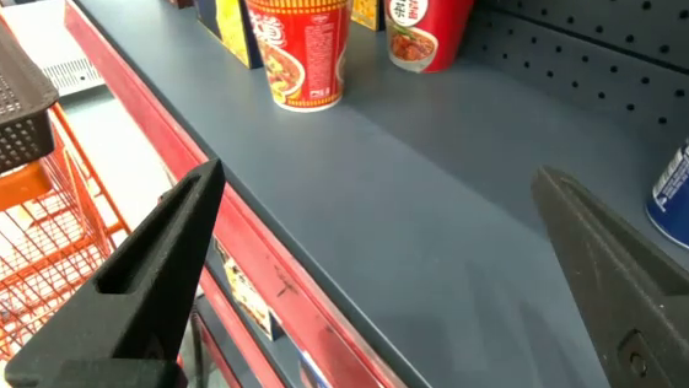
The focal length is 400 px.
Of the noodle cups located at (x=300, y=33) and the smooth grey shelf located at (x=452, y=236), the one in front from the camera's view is the smooth grey shelf.
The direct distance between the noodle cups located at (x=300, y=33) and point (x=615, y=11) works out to 26 centimetres.
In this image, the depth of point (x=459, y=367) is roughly 20 centimetres.
